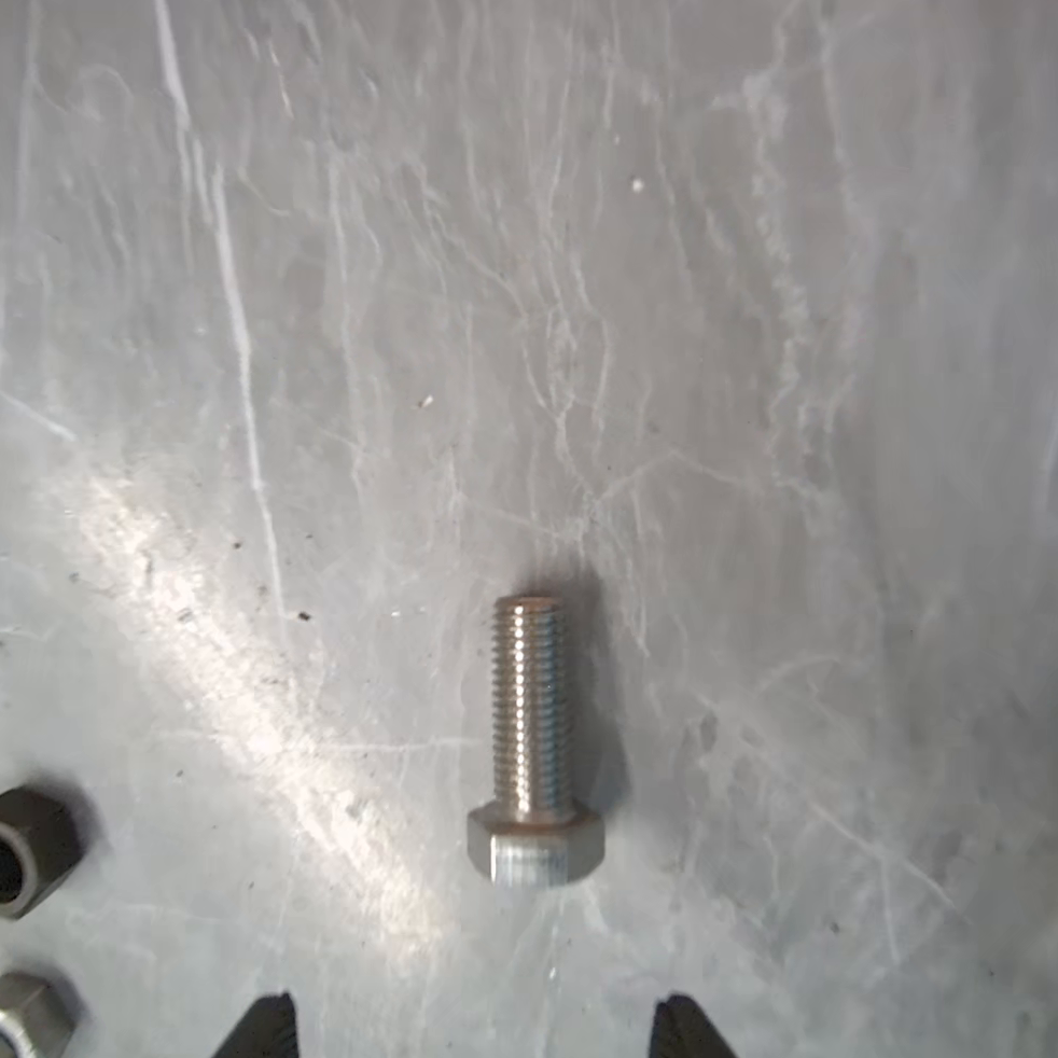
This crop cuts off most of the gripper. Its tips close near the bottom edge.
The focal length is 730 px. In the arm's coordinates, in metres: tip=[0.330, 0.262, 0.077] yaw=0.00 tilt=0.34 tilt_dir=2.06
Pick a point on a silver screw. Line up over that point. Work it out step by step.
Silver screw: at (534, 835)
Going straight down, the gripper lands at: (500, 878)
Gap right in the image ≈ 0.006 m
Gap up in the image ≈ 0.008 m
Image right, in the arm's axes = (cos(yaw), sin(yaw)) = (cos(0.00), sin(0.00)) = (1.000, 0.000)
Image up, in the arm's axes = (-sin(yaw), cos(yaw)) = (0.000, 1.000)
Move = gap right × image right + gap up × image up = 0.006 × (1.000, 0.000) + 0.008 × (0.000, 1.000) = (0.006, 0.008) m
Goal = tip + move = (0.330, 0.262) + (0.006, 0.008) = (0.336, 0.270) m
Distance to move = √(0.006² + 0.008²) = 0.010 m
Lined up before the move (within 0.02 m)? 0.010 < 0.02, so yes
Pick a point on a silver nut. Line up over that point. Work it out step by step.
Silver nut: at (11, 1036)
Going straight down, the gripper lands at: (500, 878)
Gap right in the image ≈ -0.120 m
Gap up in the image ≈ -0.056 m
Image right, in the arm's axes = (cos(yaw), sin(yaw)) = (cos(0.00), sin(0.00)) = (1.000, 0.000)
Image up, in the arm's axes = (-sin(yaw), cos(yaw)) = (0.000, 1.000)
Move = gap right × image right + gap up × image up = -0.120 × (1.000, 0.000) + (-0.056) × (0.000, 1.000) = (-0.120, -0.056) m
Goal = tip + move = (0.330, 0.262) + (-0.120, -0.056) = (0.210, 0.206) m
Distance to move = √((-0.120)² + (-0.056)²) = 0.132 m
Lined up before the move (within 0.02 m)? 0.132 ≥ 0.02, so no
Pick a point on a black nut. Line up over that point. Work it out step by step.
Black nut: at (17, 852)
Going straight down, the gripper lands at: (500, 878)
Gap right in the image ≈ -0.116 m
Gap up in the image ≈ -0.013 m, after correcting for the viewing angle (in raw pixels, the point is above the landing spot)
Image right, in the arm's axes = (cos(yaw), sin(yaw)) = (cos(0.00), sin(0.00)) = (1.000, 0.000)
Image up, in the arm's axes = (-sin(yaw), cos(yaw)) = (0.000, 1.000)
Move = gap right × image right + gap up × image up = -0.116 × (1.000, 0.000) + (-0.013) × (0.000, 1.000) = (-0.116, -0.013) m
Goal = tip + move = (0.330, 0.262) + (-0.116, -0.013) = (0.214, 0.249) m
Distance to move = √((-0.116)² + (-0.013)²) = 0.117 m
Lined up before the move (within 0.02 m)? 0.117 ≥ 0.02, so no
